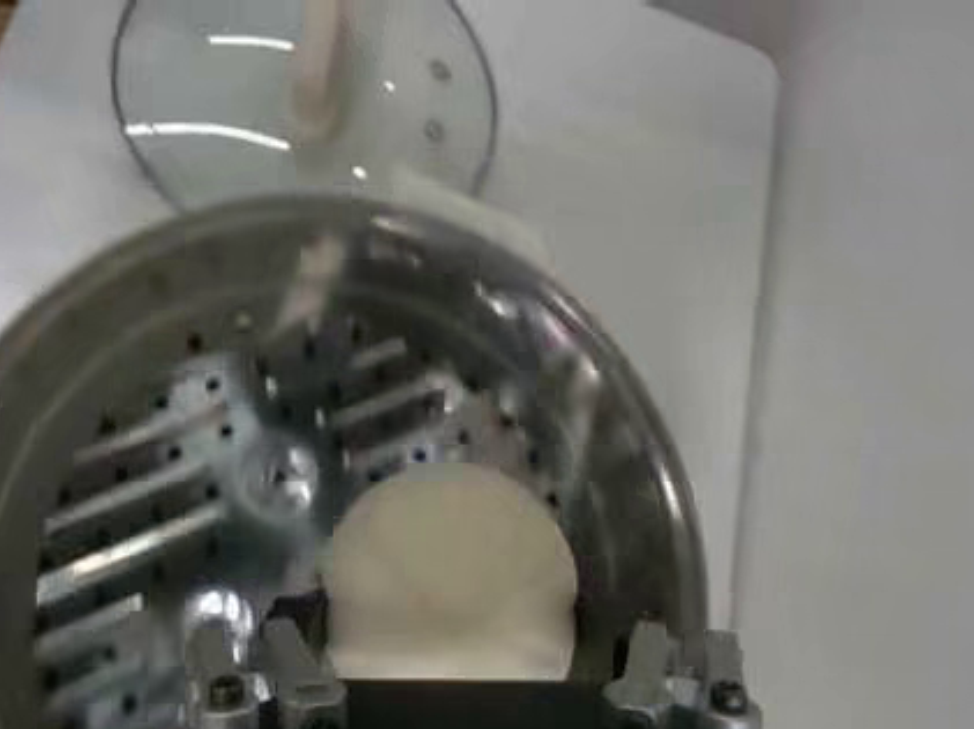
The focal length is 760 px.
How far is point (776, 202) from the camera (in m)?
0.642
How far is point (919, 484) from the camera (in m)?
0.419
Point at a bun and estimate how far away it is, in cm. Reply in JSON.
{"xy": [445, 579], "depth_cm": 22.0}
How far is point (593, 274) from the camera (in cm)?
58.5
